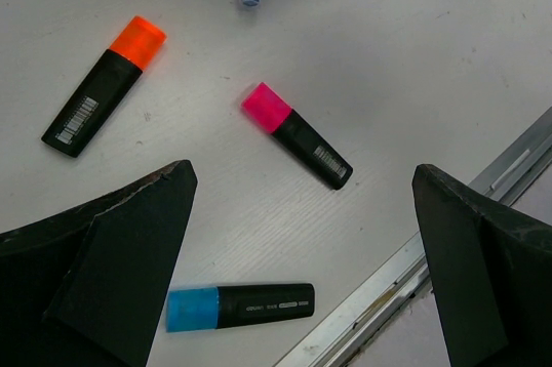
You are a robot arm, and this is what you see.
[request] Which way should the gripper drift, left or right, to steer clear of the orange highlighter at [104, 85]?
[reply] right
[request] If an object sitting exactly at the photo's centre swapped places with the orange highlighter at [104, 85], which way would that object move, left or right?
[reply] left
[request] Nudging the blue highlighter at [240, 306] sideways with fingers on its left side in the camera's view: toward the gripper or away from the gripper?
[reply] toward the gripper
